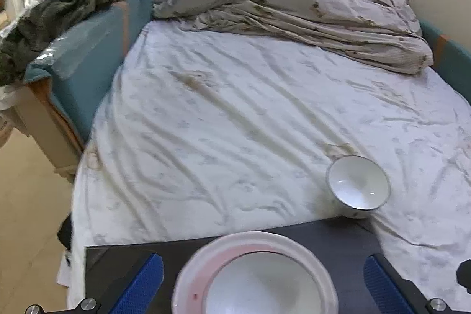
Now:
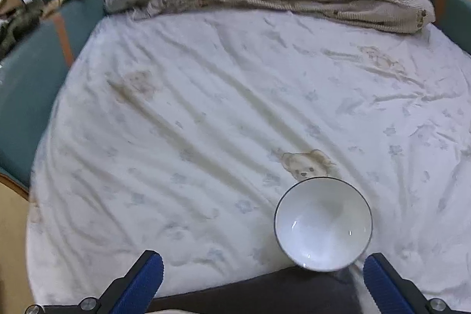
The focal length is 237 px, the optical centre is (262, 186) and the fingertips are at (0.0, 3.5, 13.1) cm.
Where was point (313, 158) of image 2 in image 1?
[344, 149]
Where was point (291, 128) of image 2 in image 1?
[329, 128]
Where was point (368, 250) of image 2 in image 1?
[385, 210]
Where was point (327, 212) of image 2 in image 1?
[357, 184]
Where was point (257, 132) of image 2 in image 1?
[304, 128]
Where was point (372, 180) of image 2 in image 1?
[385, 167]
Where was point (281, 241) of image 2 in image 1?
[334, 189]
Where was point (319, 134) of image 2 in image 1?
[348, 134]
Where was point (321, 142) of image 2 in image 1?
[350, 139]
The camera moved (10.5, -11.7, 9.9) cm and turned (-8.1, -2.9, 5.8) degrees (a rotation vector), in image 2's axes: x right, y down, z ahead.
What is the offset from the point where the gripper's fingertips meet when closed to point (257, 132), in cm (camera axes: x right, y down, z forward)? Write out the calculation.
Match in image 1: (304, 128)
Lens distortion: small
With the camera's turn undone = (304, 128) rotated by (8.1, 2.9, -5.8) degrees = (311, 85)
Parallax in x = 311 − 257 = 54 px
Pixels from centre = 311 − 262 = 49 px
Depth = (focal length × move right − pixels from centre × move ahead) / parallax = (237 × 10.5 − 49 × 9.9) / 54 = (2488.5 − 485.1) / 54 = 2003.4 / 54 = 37.1 cm
Right of the camera ≈ -0.8 cm
Down from the camera ≈ -8.6 cm
Offset = (right, down, depth) − fingertips = (-0.8, -8.6, 37.1) − (0.0, 3.5, 13.1) = (-0.8, -12.1, 24.0) cm
Between the fingers? no
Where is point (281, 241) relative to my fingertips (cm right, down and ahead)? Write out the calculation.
Match in image 1: (334, 189)
Lens distortion: small
With the camera's turn undone = (334, 189) rotated by (8.1, 2.9, -5.8) degrees = (346, 147)
Parallax in y = 147 − 241 = -94 px
Pixels from centre = 147 − 186 = -39 px
Depth = (focal length × move down − pixels from centre × move ahead) / parallax = (237 × (-11.7) − (-39) × 9.9) / (-94) = (-2772.9 − (-386.1)) / (-94) = -2386.8 / (-94) = 25.4 cm
Right of the camera = (x − centre x) × depth / focal length = (281 − 262) × 25.4 / 237 = 2.0 cm
Down from the camera = (y − centre y) × depth / focal length = (241 − 186) × 25.4 / 237 = 5.9 cm
Offset = (right, down, depth) − fingertips = (2.0, 5.9, 25.4) − (0.0, 3.5, 13.1) = (2.0, 2.4, 12.3) cm
Between the fingers? no
